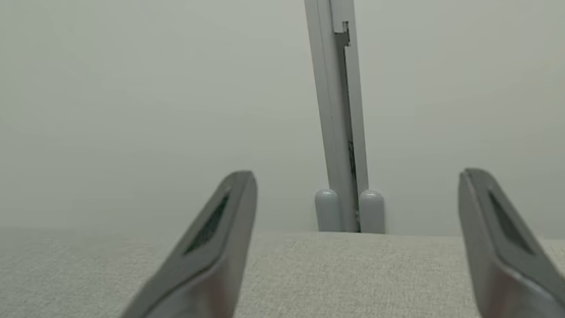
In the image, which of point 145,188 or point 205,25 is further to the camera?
point 145,188

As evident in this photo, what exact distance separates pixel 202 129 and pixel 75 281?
1.345ft

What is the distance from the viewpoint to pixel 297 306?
0.36 metres

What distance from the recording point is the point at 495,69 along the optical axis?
0.64 m

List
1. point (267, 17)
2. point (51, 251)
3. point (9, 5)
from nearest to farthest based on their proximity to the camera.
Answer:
1. point (51, 251)
2. point (267, 17)
3. point (9, 5)

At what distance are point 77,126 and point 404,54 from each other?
0.57 m

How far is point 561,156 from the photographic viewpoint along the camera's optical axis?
0.66 m

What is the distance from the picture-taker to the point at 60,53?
0.85m

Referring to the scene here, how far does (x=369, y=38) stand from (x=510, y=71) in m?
0.20

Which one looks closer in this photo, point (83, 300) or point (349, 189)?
point (83, 300)

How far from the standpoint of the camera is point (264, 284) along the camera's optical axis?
0.39m

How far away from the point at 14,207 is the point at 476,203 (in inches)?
42.64

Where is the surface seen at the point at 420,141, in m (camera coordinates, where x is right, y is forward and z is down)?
(0.201, 0.713, -0.025)

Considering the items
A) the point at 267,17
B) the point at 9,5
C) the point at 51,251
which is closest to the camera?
the point at 51,251

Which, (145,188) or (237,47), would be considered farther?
(145,188)

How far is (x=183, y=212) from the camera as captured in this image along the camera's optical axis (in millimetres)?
902

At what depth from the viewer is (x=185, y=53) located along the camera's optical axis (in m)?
0.78

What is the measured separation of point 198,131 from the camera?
2.709 feet

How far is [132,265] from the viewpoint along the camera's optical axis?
45.4 centimetres

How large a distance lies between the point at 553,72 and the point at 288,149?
400 mm

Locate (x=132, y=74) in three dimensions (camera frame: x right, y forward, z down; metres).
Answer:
(-0.234, 0.820, -0.134)

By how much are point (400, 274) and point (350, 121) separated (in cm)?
40.2

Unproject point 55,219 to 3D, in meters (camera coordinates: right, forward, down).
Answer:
(-0.423, 1.002, 0.113)
